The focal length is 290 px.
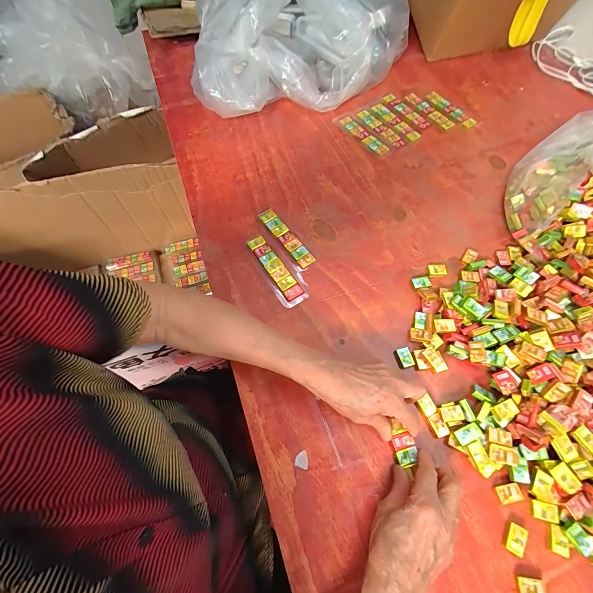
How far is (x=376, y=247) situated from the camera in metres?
0.464

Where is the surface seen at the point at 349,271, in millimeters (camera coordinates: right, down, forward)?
(81, -38, 444)

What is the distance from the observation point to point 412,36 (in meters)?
0.679

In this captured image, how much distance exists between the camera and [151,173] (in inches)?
25.47

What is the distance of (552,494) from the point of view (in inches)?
12.45

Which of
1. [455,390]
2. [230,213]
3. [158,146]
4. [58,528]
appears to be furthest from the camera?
[158,146]

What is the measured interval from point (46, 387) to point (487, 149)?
2.398ft

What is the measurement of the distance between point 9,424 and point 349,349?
325mm

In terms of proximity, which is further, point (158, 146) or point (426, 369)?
point (158, 146)

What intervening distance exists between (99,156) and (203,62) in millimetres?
611

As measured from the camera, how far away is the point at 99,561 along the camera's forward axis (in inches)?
7.82

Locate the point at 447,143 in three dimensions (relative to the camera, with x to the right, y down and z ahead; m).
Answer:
(0.288, -0.292, 0.562)

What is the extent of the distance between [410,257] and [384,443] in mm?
267

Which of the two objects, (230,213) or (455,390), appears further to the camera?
(230,213)

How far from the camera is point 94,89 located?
120.6 cm

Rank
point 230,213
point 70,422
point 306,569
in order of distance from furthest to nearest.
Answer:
point 230,213
point 306,569
point 70,422

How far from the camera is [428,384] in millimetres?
376

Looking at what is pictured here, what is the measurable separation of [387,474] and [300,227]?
356 millimetres

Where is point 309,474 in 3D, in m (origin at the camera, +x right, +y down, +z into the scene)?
(0.014, 0.201, 0.331)

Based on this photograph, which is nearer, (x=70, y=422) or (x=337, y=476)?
(x=70, y=422)

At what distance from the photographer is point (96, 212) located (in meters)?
0.708

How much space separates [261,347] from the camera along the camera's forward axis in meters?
0.318

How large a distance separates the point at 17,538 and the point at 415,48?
1001 mm
